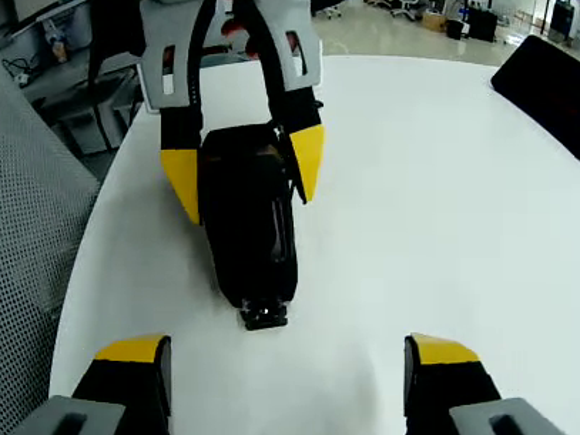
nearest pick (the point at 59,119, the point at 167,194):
The point at 167,194.
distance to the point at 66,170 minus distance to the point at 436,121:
-10 centimeters.
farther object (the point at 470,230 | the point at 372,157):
The point at 372,157.
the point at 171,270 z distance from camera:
19 centimeters.
